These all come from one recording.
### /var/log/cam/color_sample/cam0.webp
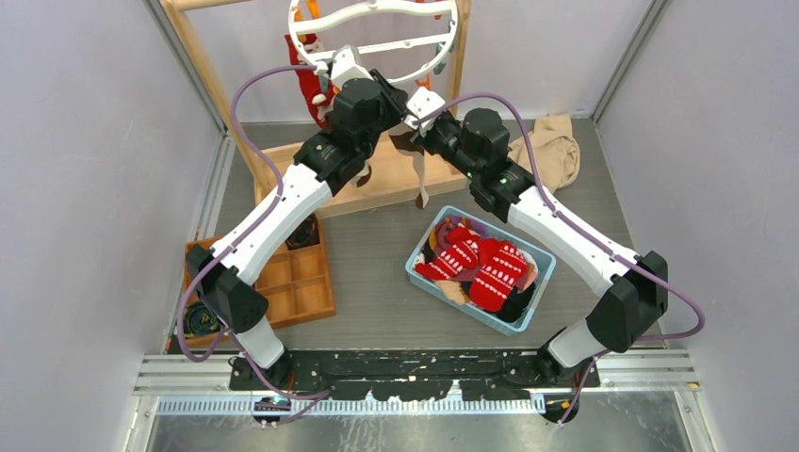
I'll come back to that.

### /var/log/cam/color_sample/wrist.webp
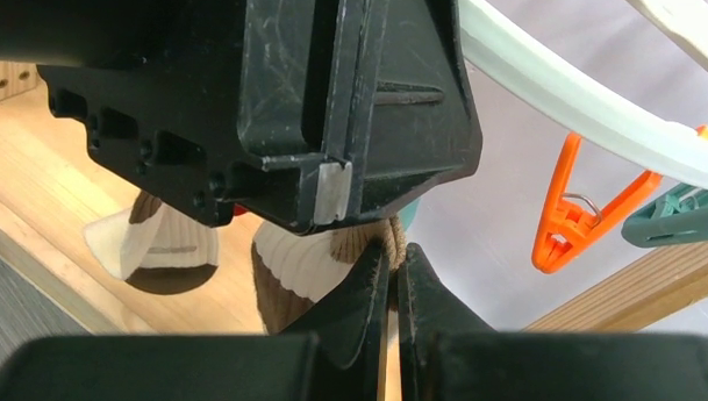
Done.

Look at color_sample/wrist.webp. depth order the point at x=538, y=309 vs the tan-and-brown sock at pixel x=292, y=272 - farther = point at x=538, y=309
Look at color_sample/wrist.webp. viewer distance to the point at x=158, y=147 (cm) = 9
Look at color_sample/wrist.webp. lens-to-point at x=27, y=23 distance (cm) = 6
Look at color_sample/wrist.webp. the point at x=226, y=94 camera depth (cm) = 7
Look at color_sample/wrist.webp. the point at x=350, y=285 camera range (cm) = 11
